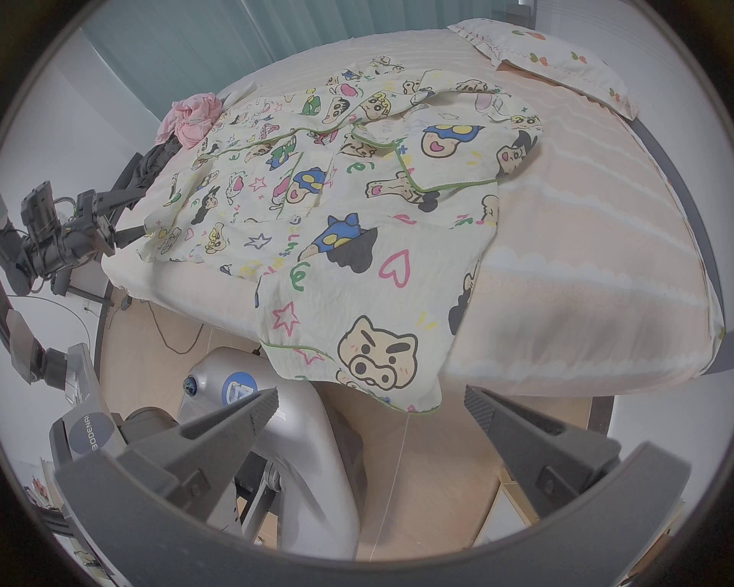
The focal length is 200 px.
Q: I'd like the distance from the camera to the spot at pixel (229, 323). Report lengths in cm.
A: approximately 18.2 cm
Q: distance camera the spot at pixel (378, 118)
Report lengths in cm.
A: approximately 19.1 cm
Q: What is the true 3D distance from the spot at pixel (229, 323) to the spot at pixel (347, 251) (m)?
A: approximately 0.151 m
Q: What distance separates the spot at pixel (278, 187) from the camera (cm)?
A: approximately 18.7 cm
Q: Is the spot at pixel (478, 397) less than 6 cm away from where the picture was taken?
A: no
